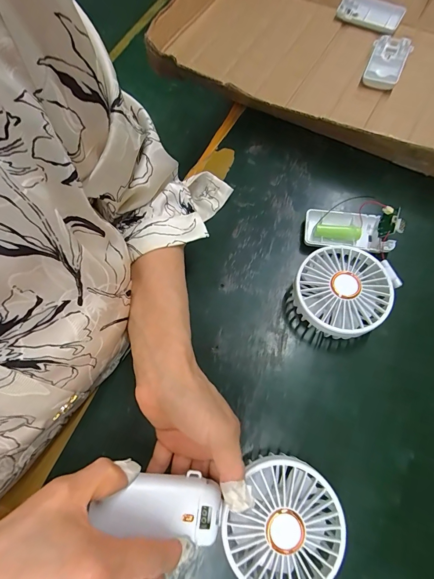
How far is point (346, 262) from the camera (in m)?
0.297
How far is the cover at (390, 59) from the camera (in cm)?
43.4
